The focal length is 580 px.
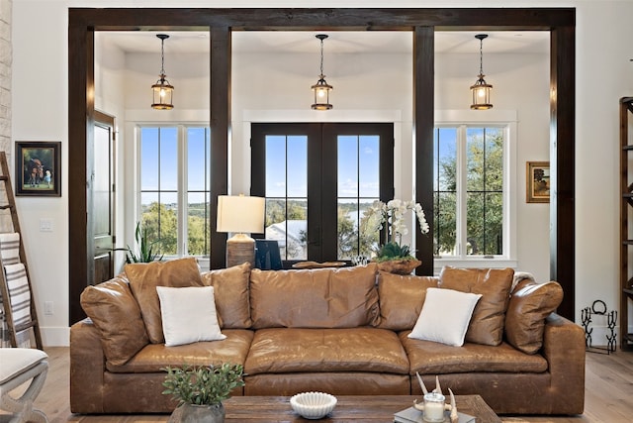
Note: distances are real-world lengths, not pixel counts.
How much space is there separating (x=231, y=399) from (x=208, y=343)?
32.9 inches

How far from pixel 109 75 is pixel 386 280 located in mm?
4132

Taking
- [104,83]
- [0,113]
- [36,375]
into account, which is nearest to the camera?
[36,375]

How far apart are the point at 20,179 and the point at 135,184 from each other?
71.1 inches

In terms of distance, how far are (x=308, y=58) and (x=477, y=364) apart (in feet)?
14.8

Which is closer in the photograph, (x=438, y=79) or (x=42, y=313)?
(x=42, y=313)

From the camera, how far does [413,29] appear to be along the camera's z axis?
5047 mm

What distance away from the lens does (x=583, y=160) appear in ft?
16.7

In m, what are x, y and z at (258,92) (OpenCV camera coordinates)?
(-0.68, -1.39, 6.73)

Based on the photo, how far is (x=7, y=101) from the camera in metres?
5.04

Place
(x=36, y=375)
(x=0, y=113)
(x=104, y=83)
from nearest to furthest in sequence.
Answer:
1. (x=36, y=375)
2. (x=0, y=113)
3. (x=104, y=83)

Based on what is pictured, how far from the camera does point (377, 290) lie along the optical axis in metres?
3.97

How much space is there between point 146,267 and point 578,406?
2.71 meters

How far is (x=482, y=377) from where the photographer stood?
3260 millimetres

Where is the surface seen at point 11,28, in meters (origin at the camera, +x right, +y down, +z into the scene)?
(-2.70, -1.62, 5.10)

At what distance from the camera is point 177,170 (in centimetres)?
688

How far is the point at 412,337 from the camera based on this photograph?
360cm

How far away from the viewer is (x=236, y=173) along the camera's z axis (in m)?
6.73

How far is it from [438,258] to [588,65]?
272cm

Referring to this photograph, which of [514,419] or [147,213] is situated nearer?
[514,419]

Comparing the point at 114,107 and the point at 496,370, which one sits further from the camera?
the point at 114,107

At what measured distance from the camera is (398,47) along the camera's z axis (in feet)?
21.2

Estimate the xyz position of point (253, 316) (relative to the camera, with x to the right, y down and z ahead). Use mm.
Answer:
(-422, 704, 3865)
